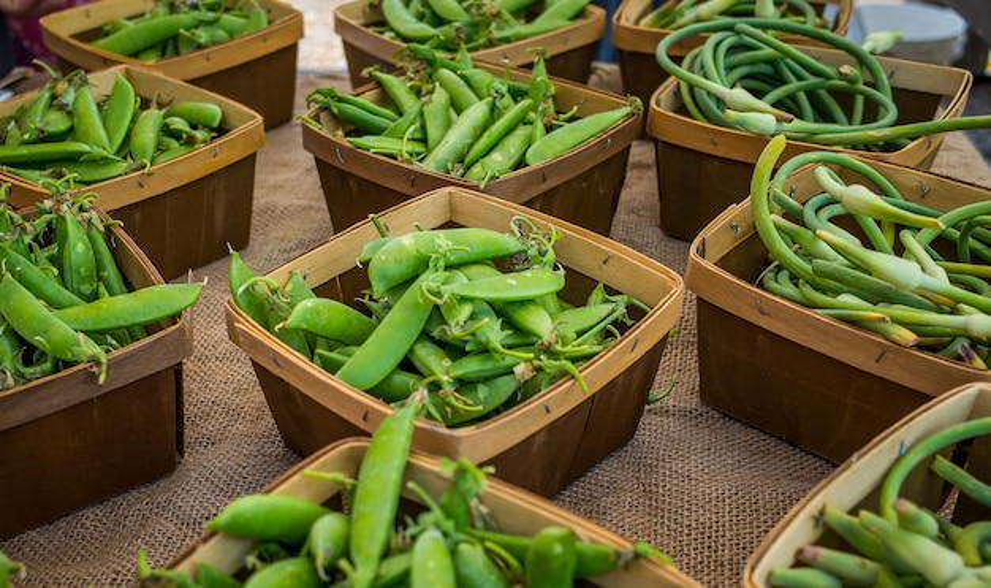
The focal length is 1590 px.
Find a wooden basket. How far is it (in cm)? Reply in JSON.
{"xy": [516, 431], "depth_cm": 61.8}
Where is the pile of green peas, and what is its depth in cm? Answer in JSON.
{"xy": [445, 319], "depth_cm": 65.1}
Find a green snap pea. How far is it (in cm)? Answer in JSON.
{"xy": [436, 246], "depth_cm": 67.2}
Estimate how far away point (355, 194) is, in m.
0.833
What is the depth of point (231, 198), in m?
0.858
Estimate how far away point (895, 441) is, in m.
0.596
